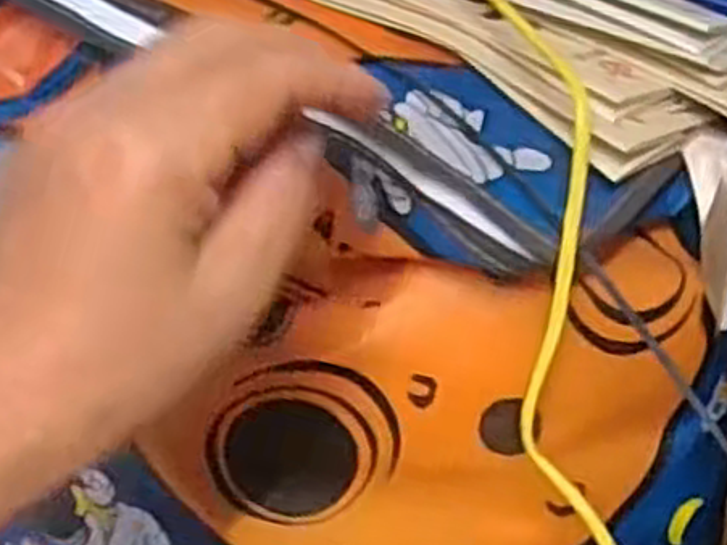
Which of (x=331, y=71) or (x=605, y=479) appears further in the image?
(x=605, y=479)

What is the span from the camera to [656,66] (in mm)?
458

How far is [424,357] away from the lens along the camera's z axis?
0.444 m

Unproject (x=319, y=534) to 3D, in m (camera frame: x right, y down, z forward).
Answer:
(-0.017, 0.107, 0.468)

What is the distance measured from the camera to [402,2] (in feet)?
1.641

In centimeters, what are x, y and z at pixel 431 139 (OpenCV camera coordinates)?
(2.6, -5.0, 42.5)

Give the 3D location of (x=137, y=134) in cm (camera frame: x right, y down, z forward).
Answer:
(-5.3, -3.3, 29.0)

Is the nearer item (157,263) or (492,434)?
(157,263)

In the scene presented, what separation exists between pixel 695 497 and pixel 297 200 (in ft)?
0.868

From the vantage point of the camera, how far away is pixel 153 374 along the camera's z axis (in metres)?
0.299

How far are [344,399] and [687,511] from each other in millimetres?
167

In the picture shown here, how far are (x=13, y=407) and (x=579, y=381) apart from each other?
0.774 feet

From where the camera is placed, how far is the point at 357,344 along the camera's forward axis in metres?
0.447

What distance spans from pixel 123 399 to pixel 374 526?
19.4cm

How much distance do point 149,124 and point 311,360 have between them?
6.90 inches

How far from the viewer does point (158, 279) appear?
0.293m

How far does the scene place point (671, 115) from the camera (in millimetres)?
452

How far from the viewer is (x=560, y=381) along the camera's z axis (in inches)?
17.83

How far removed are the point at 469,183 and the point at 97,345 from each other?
168mm

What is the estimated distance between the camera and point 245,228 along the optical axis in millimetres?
314
